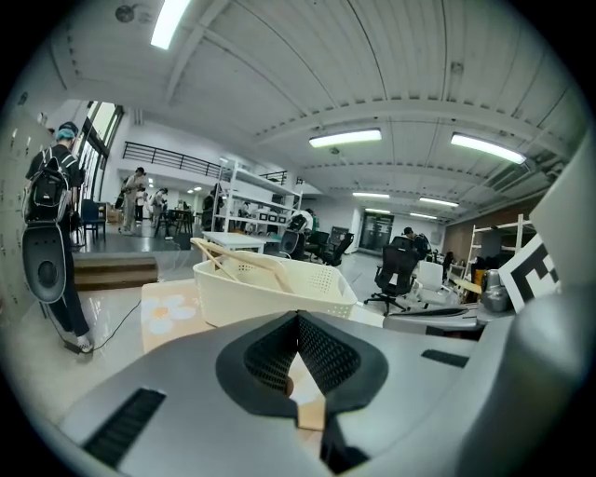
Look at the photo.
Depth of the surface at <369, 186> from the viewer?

The distance between the lens and the surface at <369, 186> is 4.58 m.

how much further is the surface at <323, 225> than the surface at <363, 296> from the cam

The depth of the surface at <323, 225> exceeds that of the surface at <363, 296> by 3.22 m.

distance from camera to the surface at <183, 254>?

Judging by eye, the surface at <183, 254> is 2.18 m from the camera.

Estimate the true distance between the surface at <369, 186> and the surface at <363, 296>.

Going straight from the surface at <369, 186> to the surface at <363, 296> covers 3.96 m.

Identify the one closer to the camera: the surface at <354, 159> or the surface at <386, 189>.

Comparing the surface at <354, 159> with the surface at <386, 189>, the nearer to the camera is the surface at <354, 159>.

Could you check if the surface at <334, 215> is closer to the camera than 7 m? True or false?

true

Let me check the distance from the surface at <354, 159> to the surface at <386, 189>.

The straight-line distance between the surface at <354, 159> and the surface at <386, 189> is 2.23 m.

